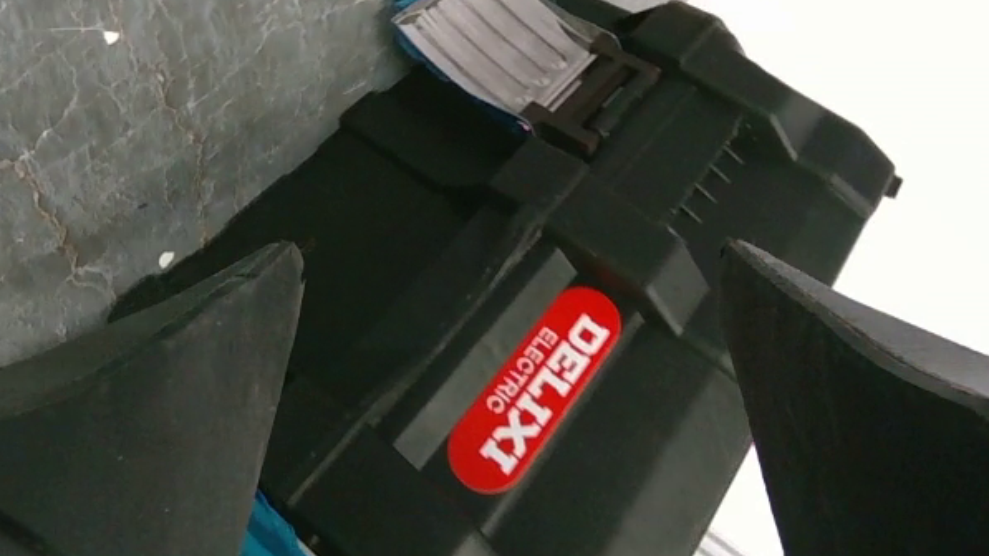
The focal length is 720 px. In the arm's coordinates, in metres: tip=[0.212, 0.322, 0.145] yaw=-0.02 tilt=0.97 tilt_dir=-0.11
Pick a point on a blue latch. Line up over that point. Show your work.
Blue latch: pixel (494, 40)
Where the gripper would land: (105, 7)
Gap right in the image ~ 0.116 m
Gap up in the image ~ -0.081 m
Image right, in the arm's axes = (cos(yaw), sin(yaw)) = (cos(-0.02), sin(-0.02)) = (1.000, -0.020)
Image up, in the arm's axes = (-sin(yaw), cos(yaw)) = (0.020, 1.000)
Move = gap right * image right + gap up * image up = 0.116 * (1.000, -0.020) + (-0.081) * (0.020, 1.000) = (0.114, -0.083) m
Goal = tip + move = (0.212, 0.322) + (0.114, -0.083) = (0.326, 0.239) m
Length of the move = sqrt(0.114**2 + (-0.083)**2) = 0.141 m
Lined up to begin with (within 0.02 m)? 0.141 >= 0.02, so no
